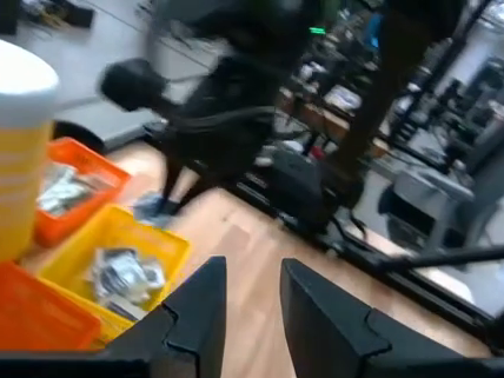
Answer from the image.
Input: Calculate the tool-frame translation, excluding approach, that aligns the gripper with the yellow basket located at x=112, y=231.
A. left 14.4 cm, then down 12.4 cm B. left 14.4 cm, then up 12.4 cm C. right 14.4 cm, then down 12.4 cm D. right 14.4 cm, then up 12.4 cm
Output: A
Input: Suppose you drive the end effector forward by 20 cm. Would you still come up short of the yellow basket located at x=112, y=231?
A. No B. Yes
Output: B
